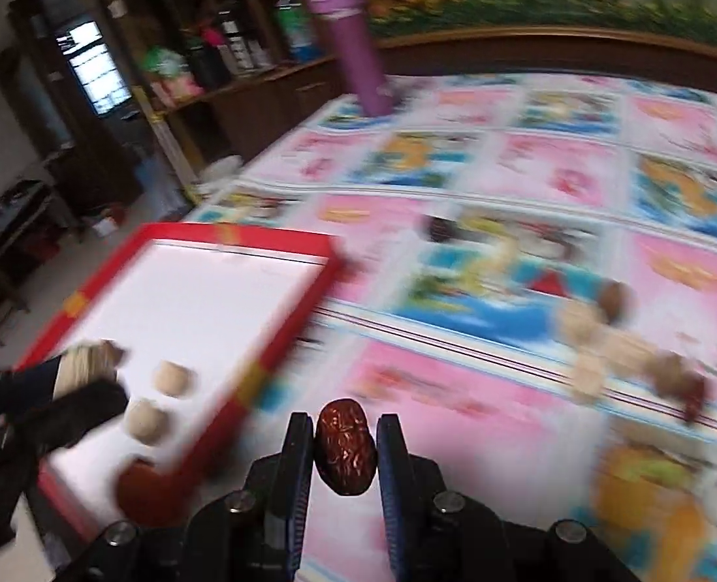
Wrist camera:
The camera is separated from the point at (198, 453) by 19.1 centimetres.
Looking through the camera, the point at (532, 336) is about 21.1 centimetres away.
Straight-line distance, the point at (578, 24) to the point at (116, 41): 220.2 centimetres.
